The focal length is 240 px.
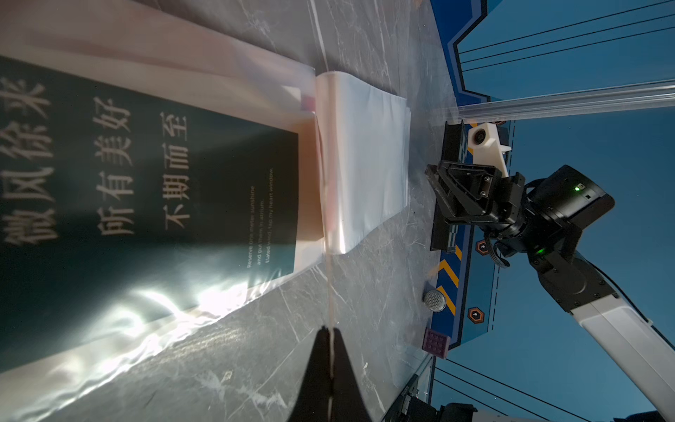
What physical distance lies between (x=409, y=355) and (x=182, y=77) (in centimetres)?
61.2

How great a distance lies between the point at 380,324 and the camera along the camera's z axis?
36.6cm

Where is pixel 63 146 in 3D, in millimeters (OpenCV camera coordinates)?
(-88, -19, 78)

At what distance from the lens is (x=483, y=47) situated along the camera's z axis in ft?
1.83

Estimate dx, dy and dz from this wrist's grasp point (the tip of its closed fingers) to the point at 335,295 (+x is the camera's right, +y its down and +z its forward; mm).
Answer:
(6, 37, 158)

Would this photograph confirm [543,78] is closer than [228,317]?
No

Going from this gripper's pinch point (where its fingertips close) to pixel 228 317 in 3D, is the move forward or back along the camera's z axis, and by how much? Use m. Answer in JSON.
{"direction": "forward", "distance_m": 0.056}

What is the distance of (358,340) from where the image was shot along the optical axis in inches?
12.21

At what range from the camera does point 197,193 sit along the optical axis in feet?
0.36

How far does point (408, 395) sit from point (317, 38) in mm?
654

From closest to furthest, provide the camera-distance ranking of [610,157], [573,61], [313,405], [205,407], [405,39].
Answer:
[313,405] < [205,407] < [405,39] < [573,61] < [610,157]

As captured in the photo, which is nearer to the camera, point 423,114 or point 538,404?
point 423,114

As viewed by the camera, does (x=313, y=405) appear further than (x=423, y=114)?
No

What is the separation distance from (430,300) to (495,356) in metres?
0.32

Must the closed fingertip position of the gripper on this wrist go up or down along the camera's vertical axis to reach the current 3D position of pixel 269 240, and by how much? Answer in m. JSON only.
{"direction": "up", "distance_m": 0.031}

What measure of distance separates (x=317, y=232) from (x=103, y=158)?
0.425ft

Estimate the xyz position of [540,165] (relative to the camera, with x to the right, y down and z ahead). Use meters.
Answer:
(0.611, -0.113, 0.685)

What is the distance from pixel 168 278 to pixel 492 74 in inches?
32.35

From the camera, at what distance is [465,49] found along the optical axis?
572 millimetres

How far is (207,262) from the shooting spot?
0.12 metres

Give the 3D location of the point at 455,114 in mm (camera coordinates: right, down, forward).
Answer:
(367, -255, 693)

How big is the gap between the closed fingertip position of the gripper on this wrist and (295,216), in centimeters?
8.4

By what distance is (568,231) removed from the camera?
32.1 centimetres

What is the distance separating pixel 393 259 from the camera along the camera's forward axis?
0.39 meters

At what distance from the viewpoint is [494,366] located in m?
0.68

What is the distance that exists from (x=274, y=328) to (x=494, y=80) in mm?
804

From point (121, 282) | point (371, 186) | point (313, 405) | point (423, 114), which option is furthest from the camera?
point (423, 114)
